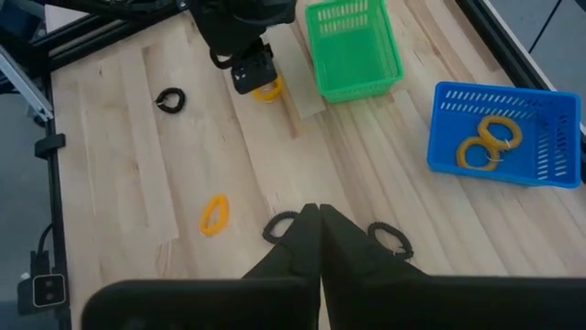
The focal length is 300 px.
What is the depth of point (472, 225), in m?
0.372
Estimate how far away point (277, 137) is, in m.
0.457
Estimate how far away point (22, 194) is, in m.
0.522
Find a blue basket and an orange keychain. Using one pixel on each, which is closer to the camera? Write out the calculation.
Blue basket: pixel (540, 164), depth: about 36.5 cm
Orange keychain: pixel (208, 229), depth: about 43.7 cm
Depths: 36.5 < 43.7
Answer: blue basket
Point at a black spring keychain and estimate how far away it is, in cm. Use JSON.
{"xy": [389, 230], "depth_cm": 38.6}
